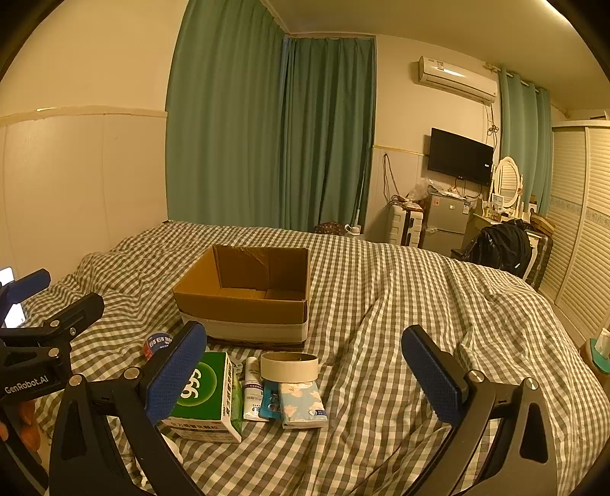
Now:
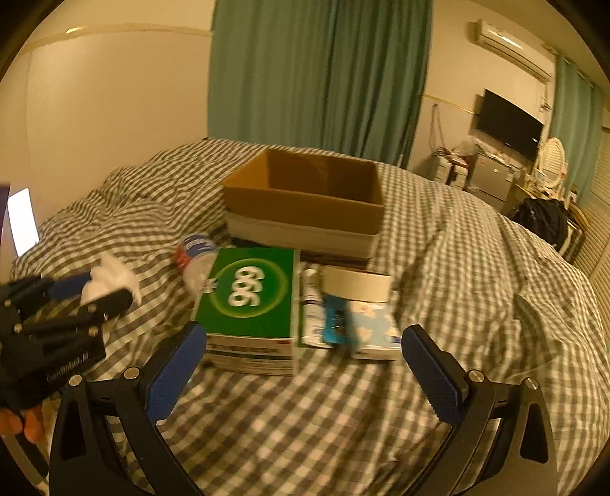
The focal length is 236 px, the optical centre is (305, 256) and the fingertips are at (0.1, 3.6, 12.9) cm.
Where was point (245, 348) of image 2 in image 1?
[194, 426]
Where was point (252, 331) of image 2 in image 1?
[195, 416]
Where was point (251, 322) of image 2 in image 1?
[193, 409]
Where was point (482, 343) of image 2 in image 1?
[412, 402]
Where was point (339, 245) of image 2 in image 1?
[275, 335]
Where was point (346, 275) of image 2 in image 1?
[275, 364]
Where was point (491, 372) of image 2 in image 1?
[419, 427]
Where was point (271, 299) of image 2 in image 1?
[207, 393]
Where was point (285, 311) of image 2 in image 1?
[216, 403]
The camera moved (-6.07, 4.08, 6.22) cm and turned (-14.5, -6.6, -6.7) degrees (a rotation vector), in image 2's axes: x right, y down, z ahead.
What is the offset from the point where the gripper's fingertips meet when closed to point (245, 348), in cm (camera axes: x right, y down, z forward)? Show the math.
In image 1: (194, 426)
Lens distortion: too large to triangulate
Depth ≈ 15.3 cm
Right of the camera ≈ -4.2 cm
Down from the camera ≈ 6.5 cm
Offset = (right, down, depth) - fingertips = (-4.2, 6.5, 15.3) - (0.1, 3.6, 12.9) = (-4.3, 2.9, 2.4) cm
Between the fingers? no
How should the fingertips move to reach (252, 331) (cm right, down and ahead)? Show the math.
In image 1: (195, 416)
Lens distortion: too large to triangulate
Depth ≈ 14.5 cm
Right of the camera ≈ -3.4 cm
Down from the camera ≈ 4.9 cm
Offset = (right, down, depth) - fingertips = (-3.4, 4.9, 14.5) - (0.1, 3.6, 12.9) = (-3.5, 1.3, 1.6) cm
Between the fingers? maybe
